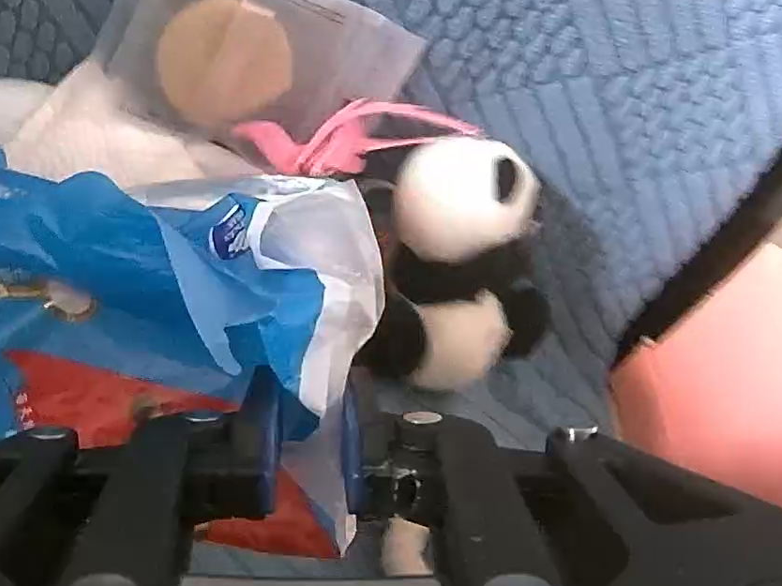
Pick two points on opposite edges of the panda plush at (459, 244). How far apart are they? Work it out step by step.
Actual size ~ 10.4 cm
Endpoints: (450, 390), (466, 136)
Size in pixels = sqrt((466 - 450)**2 + (390 - 136)**2) = 255 px
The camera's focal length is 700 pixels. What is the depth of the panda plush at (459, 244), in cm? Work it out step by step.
Distance = focal length * actual size / size in pixels = 700 * 10.4 / 255 = 28.5 cm
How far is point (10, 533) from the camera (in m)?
0.065
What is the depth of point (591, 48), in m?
0.255
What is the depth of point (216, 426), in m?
0.096
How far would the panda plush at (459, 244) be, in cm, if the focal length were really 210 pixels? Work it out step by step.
Distance = focal length * actual size / size in pixels = 210 * 10.4 / 255 = 8.6 cm
